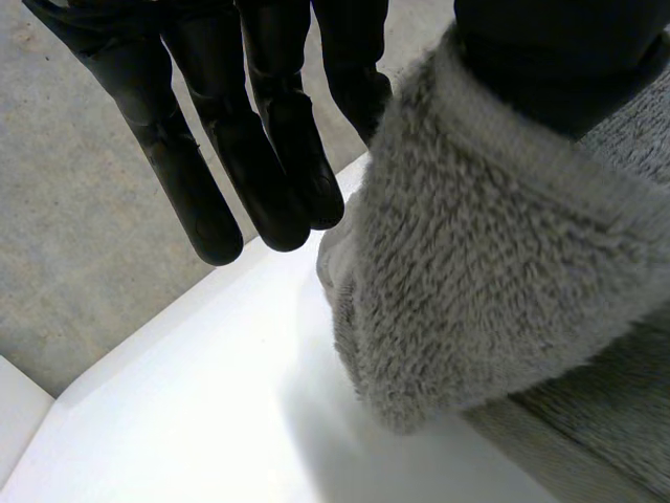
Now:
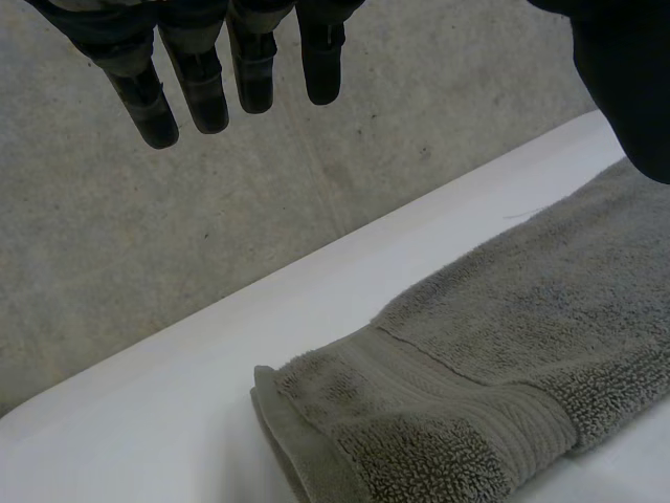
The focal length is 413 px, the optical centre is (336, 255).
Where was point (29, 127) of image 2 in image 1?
[10, 132]
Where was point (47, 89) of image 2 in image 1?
[15, 91]
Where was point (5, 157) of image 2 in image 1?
out of view
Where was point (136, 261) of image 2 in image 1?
[140, 239]
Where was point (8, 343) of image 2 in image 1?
[49, 330]
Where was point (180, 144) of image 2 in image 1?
hidden
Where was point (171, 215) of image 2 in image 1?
[161, 190]
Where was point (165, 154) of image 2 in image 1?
hidden
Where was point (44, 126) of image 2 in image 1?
[22, 128]
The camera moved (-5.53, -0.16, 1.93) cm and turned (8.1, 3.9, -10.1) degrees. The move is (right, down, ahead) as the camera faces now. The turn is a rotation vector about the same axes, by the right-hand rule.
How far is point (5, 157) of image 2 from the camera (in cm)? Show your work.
Match in image 1: out of view, so can't triangulate
Depth ≈ 52.7 cm
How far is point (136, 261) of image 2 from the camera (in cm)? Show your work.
Match in image 1: (140, 239)
Lens distortion: small
Without the rotation = (140, 239) rotated by (-8.1, -3.9, 10.1) degrees = (106, 260)
Shift in x = 106 - 136 = -30 px
Pixels from centre = 106 - 336 = -230 px
Depth = (focal length * move right - pixels from centre * move ahead) / shift = (413 * (-5.53) - (-230) * 1.93) / (-30) = (-2283.89 - (-443.9)) / (-30) = -1839.99 / (-30) = 61.3 cm
